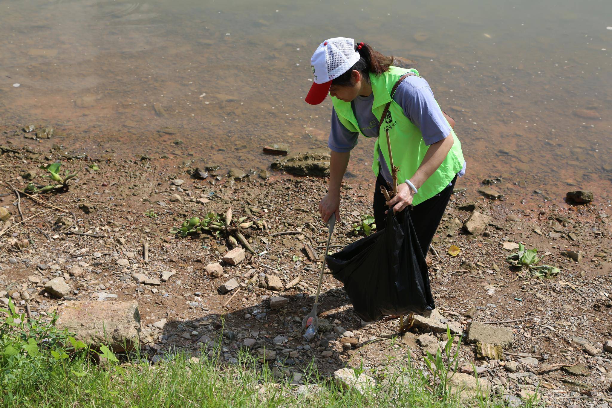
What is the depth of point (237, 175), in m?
4.805
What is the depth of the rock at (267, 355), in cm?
283.0
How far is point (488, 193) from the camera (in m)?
4.844
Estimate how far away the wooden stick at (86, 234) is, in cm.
373.4
